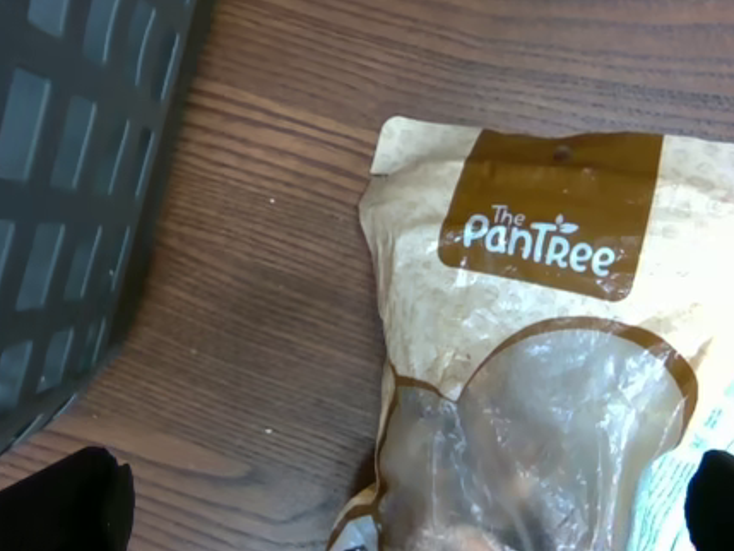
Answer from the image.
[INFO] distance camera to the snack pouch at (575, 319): 19 cm
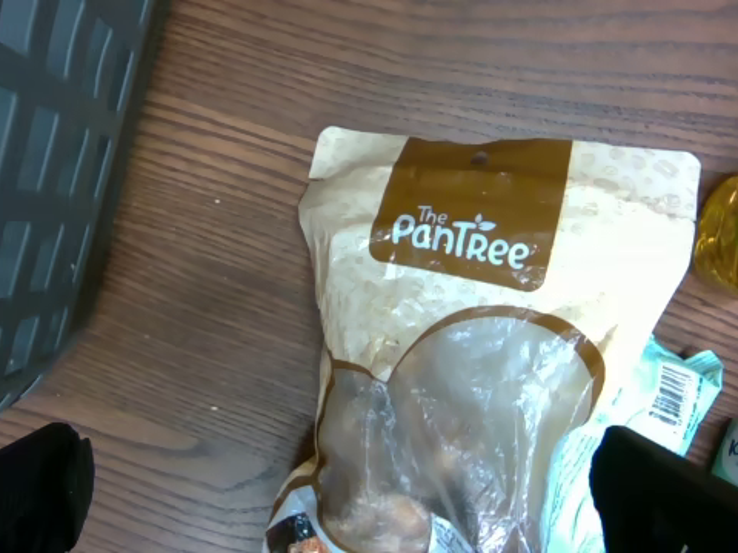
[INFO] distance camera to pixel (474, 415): 19 cm
